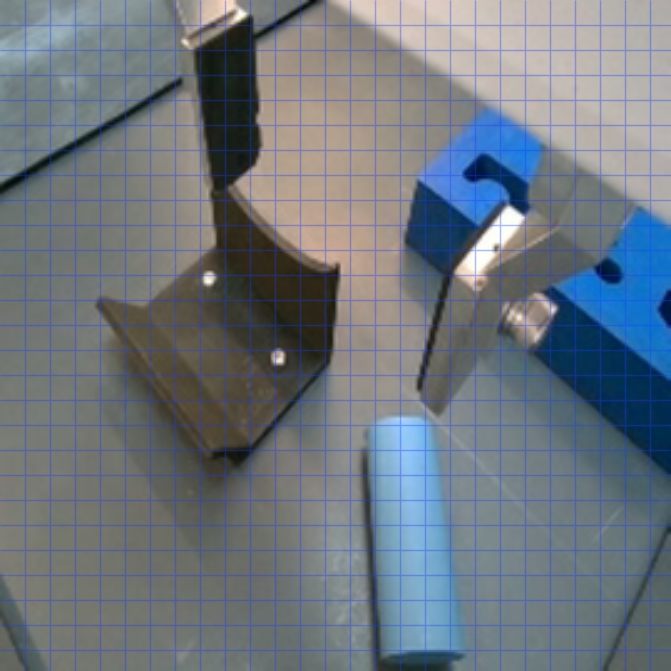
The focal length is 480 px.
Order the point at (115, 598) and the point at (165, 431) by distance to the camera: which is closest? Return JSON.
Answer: {"estimate": "point at (115, 598)"}
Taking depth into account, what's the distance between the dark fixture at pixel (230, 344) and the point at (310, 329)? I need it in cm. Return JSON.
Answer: {"estimate_cm": 5.8}
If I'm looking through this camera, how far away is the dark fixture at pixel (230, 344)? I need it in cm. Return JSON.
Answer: {"estimate_cm": 33.5}
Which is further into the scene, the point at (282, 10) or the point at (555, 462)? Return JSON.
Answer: {"estimate": "point at (282, 10)"}
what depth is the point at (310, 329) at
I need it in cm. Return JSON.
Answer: {"estimate_cm": 32.9}
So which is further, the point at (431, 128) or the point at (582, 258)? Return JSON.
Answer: {"estimate": "point at (431, 128)"}
